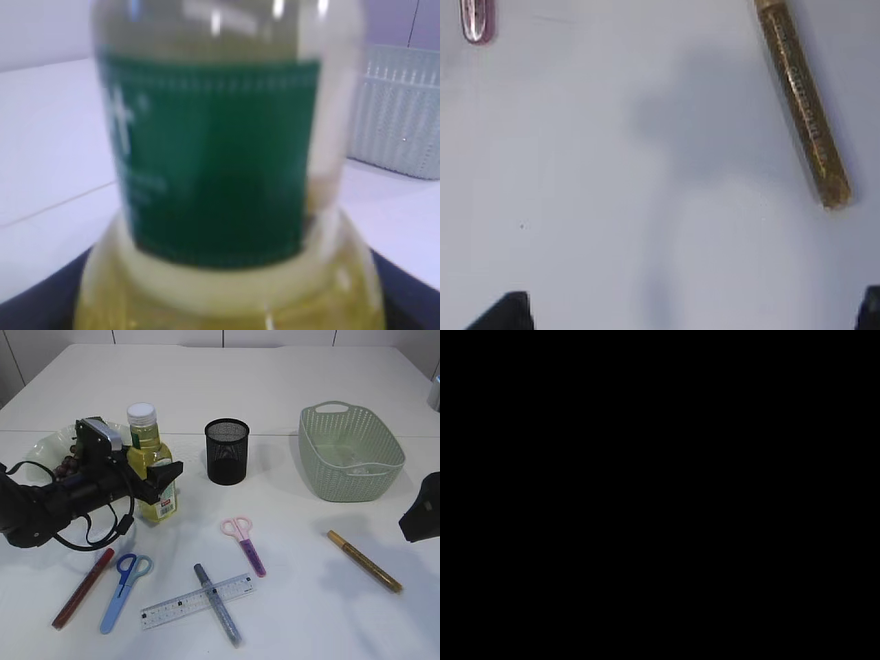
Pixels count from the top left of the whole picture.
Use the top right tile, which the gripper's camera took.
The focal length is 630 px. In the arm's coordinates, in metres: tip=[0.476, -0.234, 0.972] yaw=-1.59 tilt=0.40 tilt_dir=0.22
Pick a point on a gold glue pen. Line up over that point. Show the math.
Gold glue pen: at (796, 74)
Where the gripper would land: (723, 214)
Gap right in the image ≈ 0.035 m
Gap up in the image ≈ 0.066 m
Image right, in the arm's axes = (cos(yaw), sin(yaw)) = (cos(-1.59), sin(-1.59)) = (-0.019, -1.000)
Image up, in the arm's axes = (-sin(yaw), cos(yaw)) = (1.000, -0.019)
Move = gap right × image right + gap up × image up = 0.035 × (-0.019, -1.000) + 0.066 × (1.000, -0.019) = (0.065, -0.036) m
Goal = tip + move = (0.476, -0.234) + (0.065, -0.036) = (0.541, -0.270) m
Length of the move = √(0.065² + (-0.036)²) = 0.074 m
Lined up before moving (within 0.02 m)? 0.074 ≥ 0.02, so no
